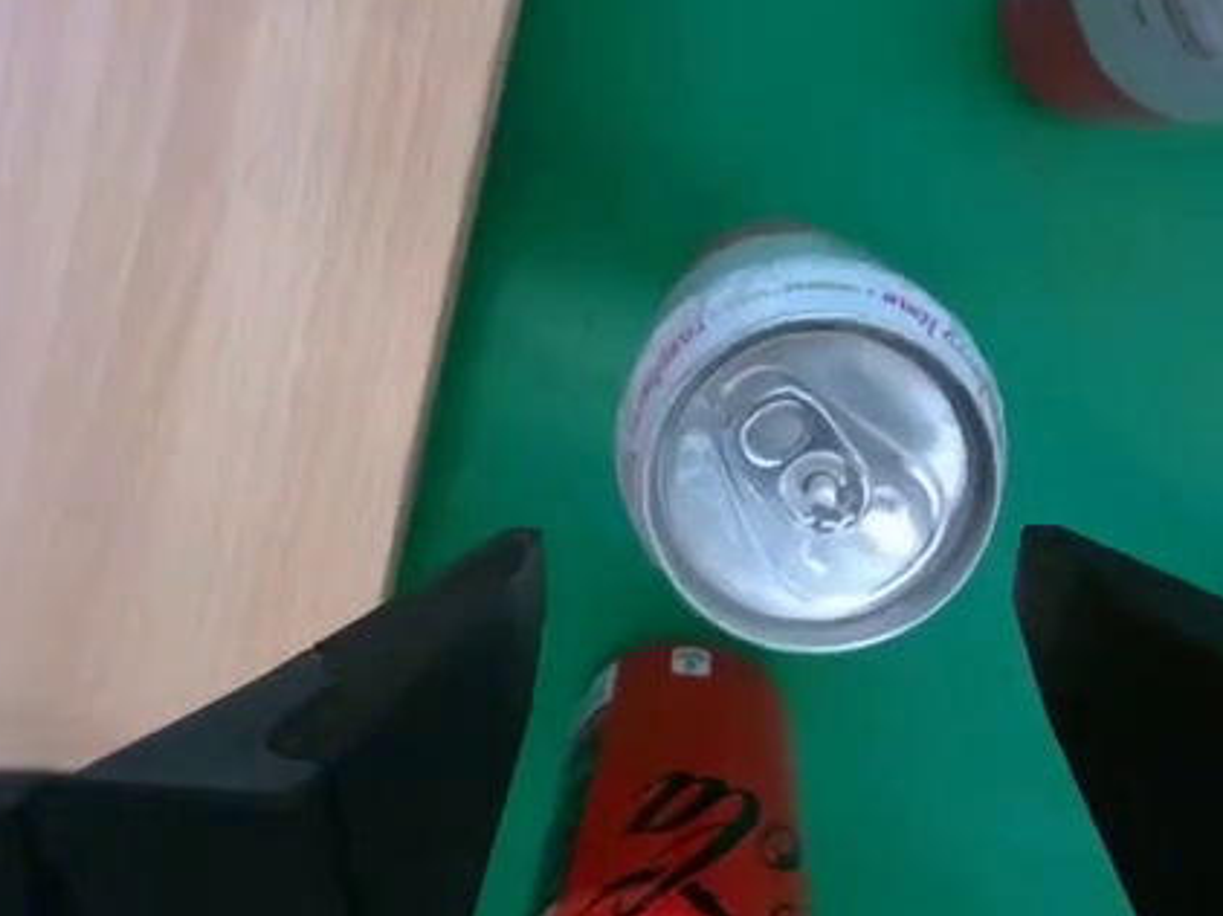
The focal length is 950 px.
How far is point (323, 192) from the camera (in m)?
0.208
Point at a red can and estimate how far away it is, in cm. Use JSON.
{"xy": [676, 842], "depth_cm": 20.2}
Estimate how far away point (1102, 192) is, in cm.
25.0
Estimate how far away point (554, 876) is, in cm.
20.7
